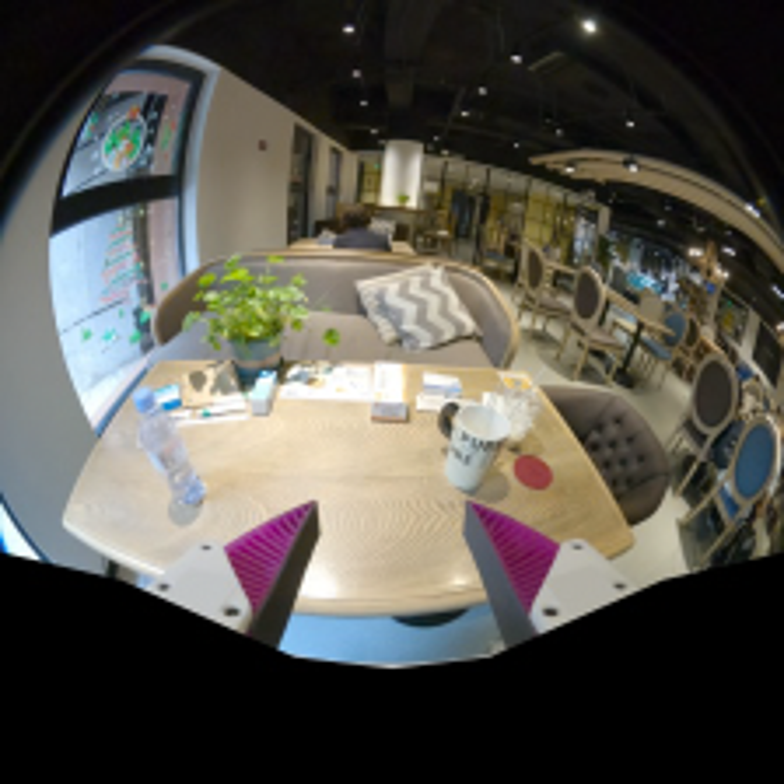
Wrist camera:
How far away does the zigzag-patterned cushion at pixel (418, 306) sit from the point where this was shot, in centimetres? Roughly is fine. Roughly 141 centimetres from the viewpoint.
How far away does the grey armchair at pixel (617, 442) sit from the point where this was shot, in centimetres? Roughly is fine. Roughly 85 centimetres from the viewpoint.
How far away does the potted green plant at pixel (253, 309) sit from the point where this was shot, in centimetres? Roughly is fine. Roughly 60 centimetres from the viewpoint.
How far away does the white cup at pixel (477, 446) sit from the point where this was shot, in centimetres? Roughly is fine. Roughly 44 centimetres from the viewpoint.
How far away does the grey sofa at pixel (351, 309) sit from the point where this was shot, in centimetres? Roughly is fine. Roughly 165 centimetres from the viewpoint.
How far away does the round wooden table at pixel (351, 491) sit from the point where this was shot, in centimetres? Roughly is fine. Roughly 49 centimetres from the viewpoint.
